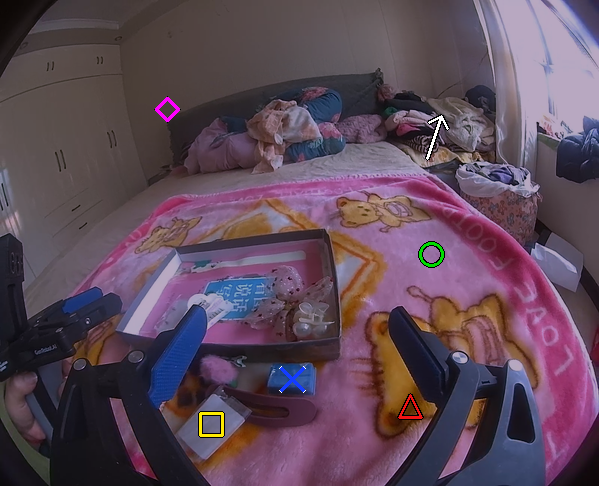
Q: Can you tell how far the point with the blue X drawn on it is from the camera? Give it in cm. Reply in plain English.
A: In this image, the depth of the point with the blue X drawn on it is roughly 18 centimeters.
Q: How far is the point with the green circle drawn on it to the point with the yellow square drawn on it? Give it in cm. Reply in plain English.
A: distance from the point with the green circle drawn on it to the point with the yellow square drawn on it is roughly 38 centimeters
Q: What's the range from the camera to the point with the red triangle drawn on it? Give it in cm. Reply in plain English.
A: The image puts the point with the red triangle drawn on it at a depth of 15 centimeters.
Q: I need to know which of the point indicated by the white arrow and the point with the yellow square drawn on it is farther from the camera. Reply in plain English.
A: In terms of distance to the camera, between the point indicated by the white arrow and the point with the yellow square drawn on it the larger belongs to the point indicated by the white arrow.
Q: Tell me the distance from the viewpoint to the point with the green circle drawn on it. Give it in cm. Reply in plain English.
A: The distance from the camera to the point with the green circle drawn on it is 33 centimeters.
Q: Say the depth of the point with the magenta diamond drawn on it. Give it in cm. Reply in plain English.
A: The point with the magenta diamond drawn on it has a depth from the camera of 201 centimeters.
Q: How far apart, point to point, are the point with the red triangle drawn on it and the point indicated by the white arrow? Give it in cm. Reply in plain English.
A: Straight-line distance, the point with the red triangle drawn on it to the point indicated by the white arrow: 179 centimeters.
